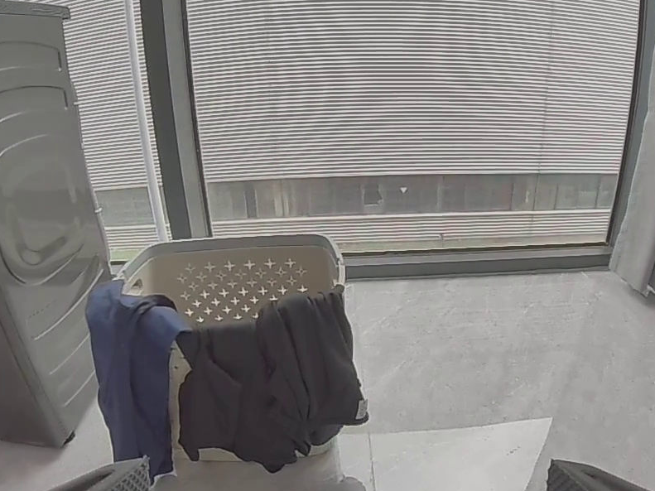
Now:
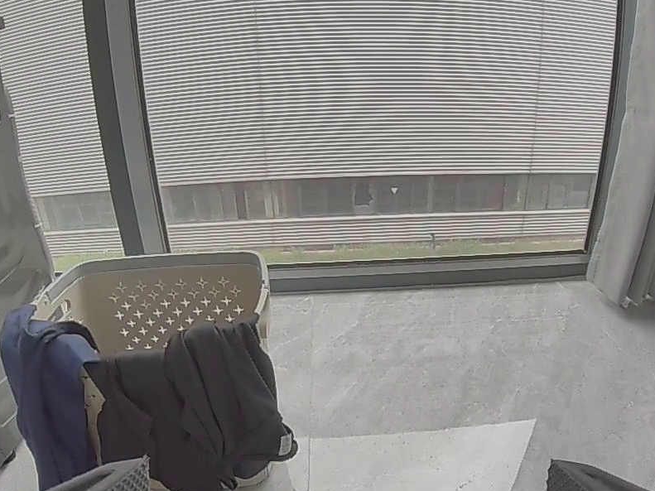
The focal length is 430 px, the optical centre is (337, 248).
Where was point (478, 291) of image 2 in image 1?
[508, 280]
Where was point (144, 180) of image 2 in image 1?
[192, 172]
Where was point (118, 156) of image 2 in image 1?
[170, 147]
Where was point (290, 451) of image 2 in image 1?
[364, 416]
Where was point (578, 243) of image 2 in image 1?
[599, 236]
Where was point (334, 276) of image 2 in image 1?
[373, 264]
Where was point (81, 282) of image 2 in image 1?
[151, 263]
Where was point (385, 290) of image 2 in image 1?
[421, 278]
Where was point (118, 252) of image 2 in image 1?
[161, 241]
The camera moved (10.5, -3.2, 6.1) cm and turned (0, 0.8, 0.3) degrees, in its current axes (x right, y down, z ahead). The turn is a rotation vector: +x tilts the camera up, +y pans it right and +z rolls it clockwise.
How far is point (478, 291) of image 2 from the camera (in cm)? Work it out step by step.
Match in image 1: (508, 280)
Lens distortion: too large to triangulate
Estimated depth ~ 129.0 cm
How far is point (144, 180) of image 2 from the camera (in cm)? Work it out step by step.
Match in image 1: (192, 172)
Lens distortion: too large to triangulate
Estimated depth ~ 117.2 cm
